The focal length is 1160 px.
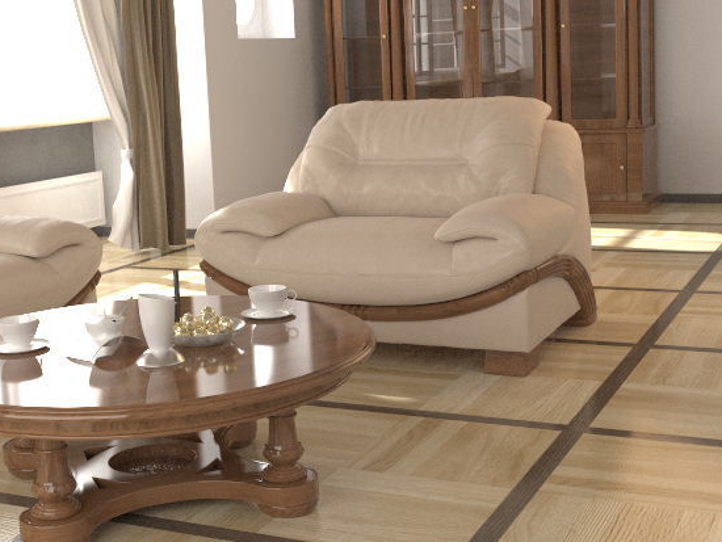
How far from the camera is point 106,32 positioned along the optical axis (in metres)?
6.42

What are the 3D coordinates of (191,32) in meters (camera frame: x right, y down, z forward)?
(-1.05, -1.48, 7.09)

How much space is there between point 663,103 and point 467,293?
179 inches

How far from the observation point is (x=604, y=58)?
24.7 feet

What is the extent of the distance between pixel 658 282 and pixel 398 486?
9.04 ft

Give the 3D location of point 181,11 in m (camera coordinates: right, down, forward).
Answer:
(-1.11, -1.61, 7.09)

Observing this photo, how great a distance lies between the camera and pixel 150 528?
2755mm

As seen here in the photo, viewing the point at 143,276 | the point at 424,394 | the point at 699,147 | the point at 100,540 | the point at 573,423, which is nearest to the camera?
the point at 100,540

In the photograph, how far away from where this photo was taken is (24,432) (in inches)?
96.9

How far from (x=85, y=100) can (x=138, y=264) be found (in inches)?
59.8

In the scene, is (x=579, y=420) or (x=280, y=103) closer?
(x=579, y=420)

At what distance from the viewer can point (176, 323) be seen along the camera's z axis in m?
2.90

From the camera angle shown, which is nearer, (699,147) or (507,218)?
(507,218)

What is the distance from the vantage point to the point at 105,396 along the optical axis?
2.45m

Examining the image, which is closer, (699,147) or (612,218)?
(612,218)

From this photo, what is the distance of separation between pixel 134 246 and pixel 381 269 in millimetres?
3106

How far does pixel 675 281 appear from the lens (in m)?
5.39

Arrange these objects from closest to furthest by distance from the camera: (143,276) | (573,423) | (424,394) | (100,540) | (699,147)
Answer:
(100,540) < (573,423) < (424,394) < (143,276) < (699,147)

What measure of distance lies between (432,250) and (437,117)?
0.81m

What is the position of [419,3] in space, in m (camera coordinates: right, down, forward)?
(0.40, -1.84, 7.97)

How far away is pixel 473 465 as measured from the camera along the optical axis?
311cm

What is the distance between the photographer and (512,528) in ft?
8.84

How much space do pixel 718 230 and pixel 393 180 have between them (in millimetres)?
2977
